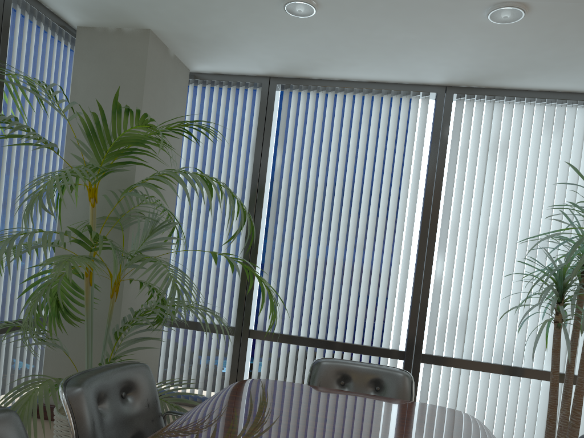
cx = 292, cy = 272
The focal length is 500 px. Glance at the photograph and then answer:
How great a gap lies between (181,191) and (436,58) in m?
2.48

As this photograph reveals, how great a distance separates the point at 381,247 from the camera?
14.4 feet

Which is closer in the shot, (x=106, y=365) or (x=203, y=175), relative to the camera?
(x=106, y=365)

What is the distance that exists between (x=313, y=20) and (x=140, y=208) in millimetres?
1862

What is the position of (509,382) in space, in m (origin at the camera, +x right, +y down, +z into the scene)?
(1.82, 0.93, 4.23)

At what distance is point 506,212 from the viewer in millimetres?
4232

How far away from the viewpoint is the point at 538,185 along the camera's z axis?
165 inches

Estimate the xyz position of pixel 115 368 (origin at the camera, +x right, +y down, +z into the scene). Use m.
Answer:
(-0.84, 0.46, 2.39)

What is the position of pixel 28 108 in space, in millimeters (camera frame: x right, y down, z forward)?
(-1954, -1214, 3726)

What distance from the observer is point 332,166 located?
4.48 meters

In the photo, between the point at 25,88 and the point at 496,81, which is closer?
the point at 25,88

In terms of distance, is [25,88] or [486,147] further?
[486,147]

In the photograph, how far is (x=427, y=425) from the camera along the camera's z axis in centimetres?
240

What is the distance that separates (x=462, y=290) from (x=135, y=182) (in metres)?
2.84

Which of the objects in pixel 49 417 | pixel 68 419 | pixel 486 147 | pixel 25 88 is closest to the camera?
pixel 68 419

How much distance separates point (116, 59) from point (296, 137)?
1.62 metres

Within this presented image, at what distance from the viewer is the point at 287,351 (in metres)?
4.62

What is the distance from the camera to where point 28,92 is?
12.0 ft

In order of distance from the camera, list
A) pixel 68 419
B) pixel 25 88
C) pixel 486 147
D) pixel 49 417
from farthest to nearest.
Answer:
1. pixel 486 147
2. pixel 25 88
3. pixel 49 417
4. pixel 68 419

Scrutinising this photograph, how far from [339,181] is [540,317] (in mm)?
2060

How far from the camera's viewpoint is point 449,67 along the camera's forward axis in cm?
383

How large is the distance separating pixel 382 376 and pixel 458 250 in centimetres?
172

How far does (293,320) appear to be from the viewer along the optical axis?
15.0 ft
